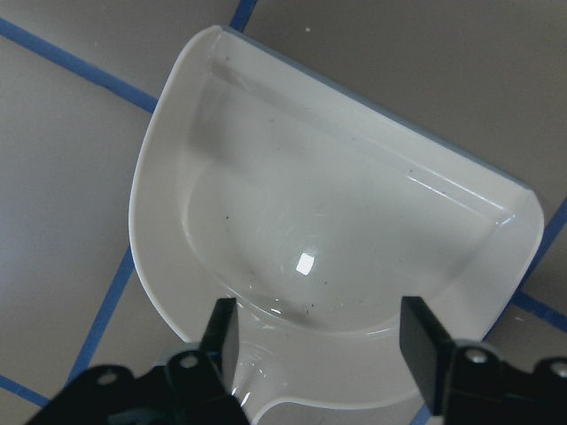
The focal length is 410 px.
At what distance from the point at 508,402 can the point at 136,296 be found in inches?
9.99

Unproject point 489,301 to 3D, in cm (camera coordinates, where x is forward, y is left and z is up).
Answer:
(25.8, -12.4, -5.6)

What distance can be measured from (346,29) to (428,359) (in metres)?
0.200

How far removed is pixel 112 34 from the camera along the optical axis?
0.255 m

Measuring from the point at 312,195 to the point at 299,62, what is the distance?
0.270 ft

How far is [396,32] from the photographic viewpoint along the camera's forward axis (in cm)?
24.8

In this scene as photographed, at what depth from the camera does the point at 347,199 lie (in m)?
0.267

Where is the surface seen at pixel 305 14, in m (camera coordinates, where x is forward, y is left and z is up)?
(0.248, -0.009, 0.118)

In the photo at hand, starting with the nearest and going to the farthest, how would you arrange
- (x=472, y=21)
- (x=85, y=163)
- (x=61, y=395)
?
(x=61, y=395) < (x=472, y=21) < (x=85, y=163)

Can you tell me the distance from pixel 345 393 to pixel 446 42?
21.4cm

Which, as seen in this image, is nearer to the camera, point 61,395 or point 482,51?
point 61,395

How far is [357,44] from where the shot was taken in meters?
0.250

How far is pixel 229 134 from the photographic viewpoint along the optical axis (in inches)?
10.25

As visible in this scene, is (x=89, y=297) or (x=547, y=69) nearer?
(x=547, y=69)

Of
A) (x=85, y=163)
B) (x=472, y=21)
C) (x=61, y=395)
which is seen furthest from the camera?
(x=85, y=163)

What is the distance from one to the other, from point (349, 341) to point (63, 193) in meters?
0.217

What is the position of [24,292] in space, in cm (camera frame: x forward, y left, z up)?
(29.4, 19.0, -5.8)

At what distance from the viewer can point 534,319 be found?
11.08 inches

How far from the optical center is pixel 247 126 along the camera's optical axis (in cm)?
25.9

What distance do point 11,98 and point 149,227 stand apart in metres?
0.131

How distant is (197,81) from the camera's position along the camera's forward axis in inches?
9.76

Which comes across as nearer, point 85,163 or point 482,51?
point 482,51

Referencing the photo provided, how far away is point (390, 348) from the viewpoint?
0.272m
